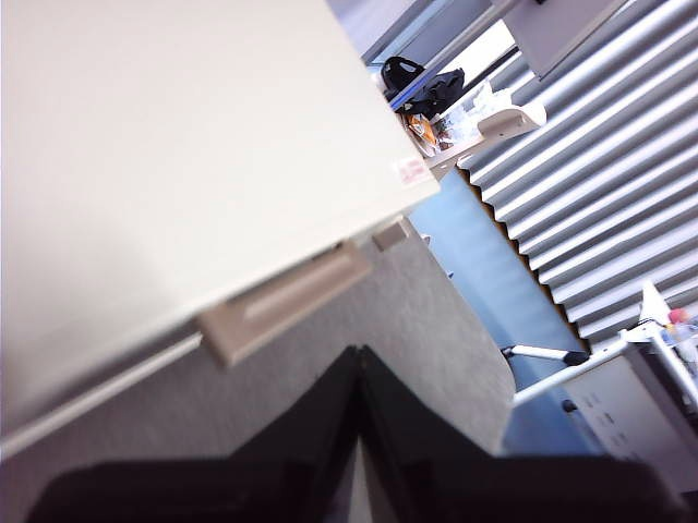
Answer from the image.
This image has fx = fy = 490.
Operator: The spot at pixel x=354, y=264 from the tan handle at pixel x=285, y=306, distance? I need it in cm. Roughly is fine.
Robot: Roughly 7 centimeters.
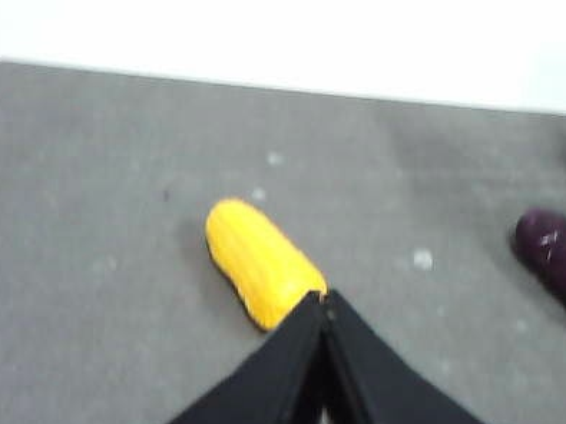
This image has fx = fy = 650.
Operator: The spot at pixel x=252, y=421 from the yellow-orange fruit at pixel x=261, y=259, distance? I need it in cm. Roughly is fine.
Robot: Roughly 33 centimeters.
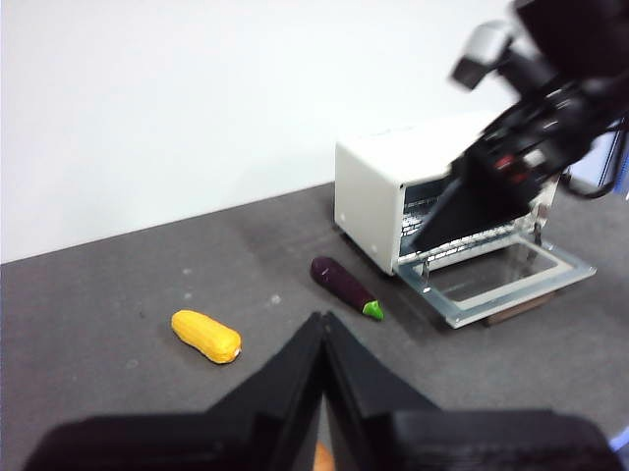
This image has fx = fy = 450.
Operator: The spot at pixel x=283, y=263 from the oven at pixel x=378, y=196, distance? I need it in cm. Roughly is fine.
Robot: Roughly 23 centimeters.
